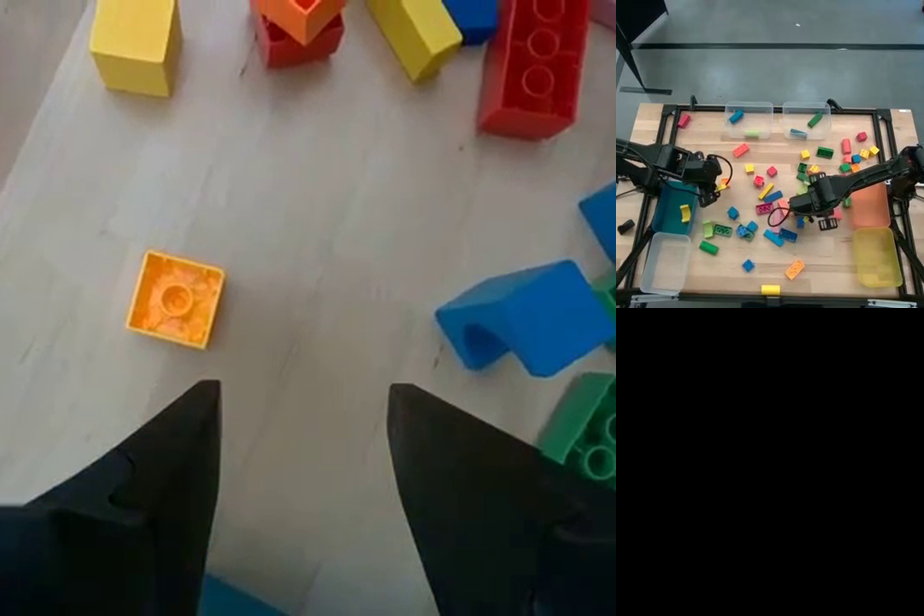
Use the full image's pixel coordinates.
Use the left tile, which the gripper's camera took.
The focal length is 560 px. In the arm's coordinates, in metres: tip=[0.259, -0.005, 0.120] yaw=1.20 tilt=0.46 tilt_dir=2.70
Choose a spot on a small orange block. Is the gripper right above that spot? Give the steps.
Small orange block: at (177, 298)
Where the gripper would land: (255, 390)
Error right in the image ≈ -0.033 m
Error up in the image ≈ 0.037 m
Image right, in the arm's axes = (cos(yaw), sin(yaw)) = (cos(1.20), sin(1.20)) = (0.362, 0.932)
Image up, in the arm's axes = (-sin(yaw), cos(yaw)) = (-0.932, 0.362)
Move = error right × image right + error up × image up = -0.033 × (0.362, 0.932) + 0.037 × (-0.932, 0.362) = (-0.046, -0.017) m
New position = tip + move = (0.259, -0.005) + (-0.046, -0.017) = (0.213, -0.022) m
Length of the move = √((-0.046)² + (-0.017)²) = 0.049 m
Lined up (within 0.02 m)? 0.049 ≥ 0.02, so no
